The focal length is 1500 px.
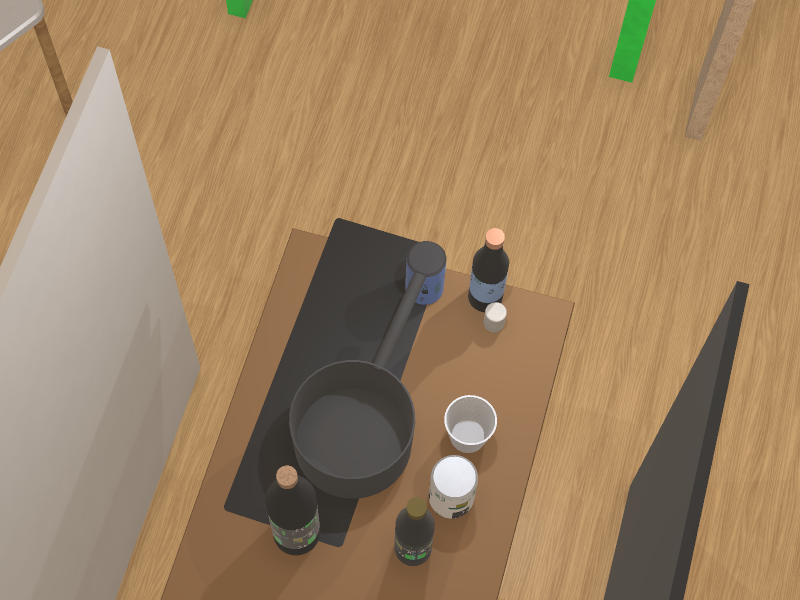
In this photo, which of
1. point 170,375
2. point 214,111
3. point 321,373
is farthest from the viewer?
point 214,111

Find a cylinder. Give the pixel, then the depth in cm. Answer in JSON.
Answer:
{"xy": [495, 317], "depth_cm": 252.3}

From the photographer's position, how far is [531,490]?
3.371 metres

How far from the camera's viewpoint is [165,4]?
153.30 inches

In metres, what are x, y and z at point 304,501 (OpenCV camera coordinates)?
(-0.141, 0.297, 2.214)

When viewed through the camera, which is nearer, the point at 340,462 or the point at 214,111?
the point at 340,462

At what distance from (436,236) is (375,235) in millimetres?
1003

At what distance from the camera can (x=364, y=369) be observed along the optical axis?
95.97 inches

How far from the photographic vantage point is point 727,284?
3.589m

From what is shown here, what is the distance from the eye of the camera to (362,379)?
8.126 feet

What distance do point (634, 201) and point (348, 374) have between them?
1431 mm

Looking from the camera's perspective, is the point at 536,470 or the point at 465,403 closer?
the point at 465,403

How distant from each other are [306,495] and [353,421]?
0.961ft

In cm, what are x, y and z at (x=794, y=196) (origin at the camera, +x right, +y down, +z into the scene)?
(97.1, -25.5, 369.0)

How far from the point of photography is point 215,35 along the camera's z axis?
385.7cm

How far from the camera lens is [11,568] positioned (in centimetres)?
248.1

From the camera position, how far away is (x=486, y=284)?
247.7 centimetres

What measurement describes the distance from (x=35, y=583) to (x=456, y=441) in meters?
0.814

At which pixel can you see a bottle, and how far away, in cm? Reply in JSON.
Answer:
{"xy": [293, 512], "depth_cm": 221.3}
